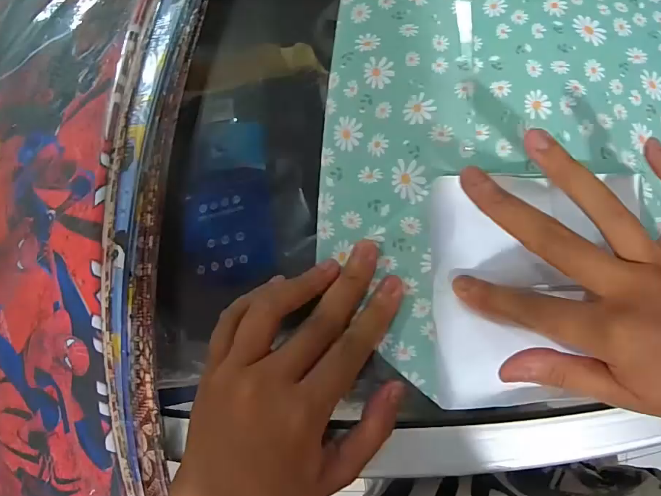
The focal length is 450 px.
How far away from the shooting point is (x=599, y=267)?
15.0 centimetres

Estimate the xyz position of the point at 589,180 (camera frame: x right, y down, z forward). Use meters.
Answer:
(0.101, -0.027, 0.152)

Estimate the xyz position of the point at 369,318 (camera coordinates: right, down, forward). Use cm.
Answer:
(1.7, 3.3, 20.5)

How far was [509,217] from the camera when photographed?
17.0 cm

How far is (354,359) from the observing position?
199 millimetres

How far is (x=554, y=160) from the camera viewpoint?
0.156m

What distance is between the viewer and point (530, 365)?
0.162 m

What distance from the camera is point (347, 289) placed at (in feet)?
0.683

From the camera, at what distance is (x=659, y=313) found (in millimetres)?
135

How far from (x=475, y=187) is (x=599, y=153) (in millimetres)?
90

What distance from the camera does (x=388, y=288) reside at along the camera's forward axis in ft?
0.699

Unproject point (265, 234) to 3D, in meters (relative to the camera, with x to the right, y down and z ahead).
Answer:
(-0.055, -0.011, 0.371)

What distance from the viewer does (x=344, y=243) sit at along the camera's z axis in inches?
8.85
